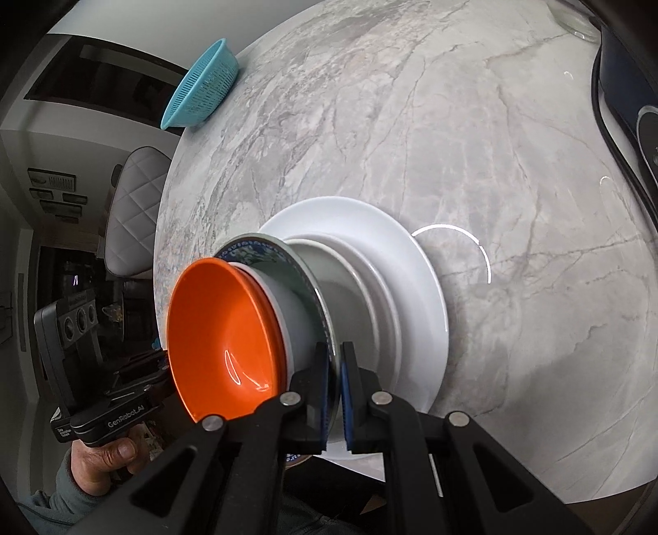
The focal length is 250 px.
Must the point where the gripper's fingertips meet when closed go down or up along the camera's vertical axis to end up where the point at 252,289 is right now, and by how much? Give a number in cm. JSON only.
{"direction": "up", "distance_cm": 3.3}

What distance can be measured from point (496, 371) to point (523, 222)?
10.1 centimetres

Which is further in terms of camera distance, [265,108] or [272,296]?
[265,108]

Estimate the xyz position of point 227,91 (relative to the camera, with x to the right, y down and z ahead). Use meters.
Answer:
(-0.225, -0.421, 0.402)

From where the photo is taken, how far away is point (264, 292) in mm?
121

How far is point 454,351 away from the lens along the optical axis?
153 mm

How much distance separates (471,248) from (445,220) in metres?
0.028

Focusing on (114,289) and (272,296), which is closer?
(272,296)

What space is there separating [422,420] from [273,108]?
0.386m

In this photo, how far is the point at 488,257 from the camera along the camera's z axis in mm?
144

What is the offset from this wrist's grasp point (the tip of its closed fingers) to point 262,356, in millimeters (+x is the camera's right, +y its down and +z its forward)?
(-43, 8, 17)

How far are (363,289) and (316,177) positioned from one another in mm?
133

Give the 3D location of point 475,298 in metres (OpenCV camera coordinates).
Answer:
(0.097, 0.010, 0.148)

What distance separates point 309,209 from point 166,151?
2.055m

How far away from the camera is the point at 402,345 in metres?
0.156

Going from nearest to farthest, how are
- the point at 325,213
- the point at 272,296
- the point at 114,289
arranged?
the point at 272,296 < the point at 325,213 < the point at 114,289

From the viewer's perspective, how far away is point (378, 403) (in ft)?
0.243

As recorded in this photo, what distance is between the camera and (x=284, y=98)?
280mm

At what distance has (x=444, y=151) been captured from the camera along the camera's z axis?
6.38 inches

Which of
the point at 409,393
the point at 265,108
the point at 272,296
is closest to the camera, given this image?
the point at 272,296

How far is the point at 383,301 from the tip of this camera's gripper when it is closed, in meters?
0.051

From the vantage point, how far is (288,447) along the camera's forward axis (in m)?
0.063

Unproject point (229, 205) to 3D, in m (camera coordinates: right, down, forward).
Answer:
(-0.139, -0.109, 0.319)

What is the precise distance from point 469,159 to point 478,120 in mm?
41

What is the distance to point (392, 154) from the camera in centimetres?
18.7

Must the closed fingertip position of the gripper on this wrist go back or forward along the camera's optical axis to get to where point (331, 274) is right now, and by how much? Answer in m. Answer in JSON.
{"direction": "forward", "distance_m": 0.042}

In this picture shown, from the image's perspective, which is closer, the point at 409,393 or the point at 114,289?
the point at 409,393
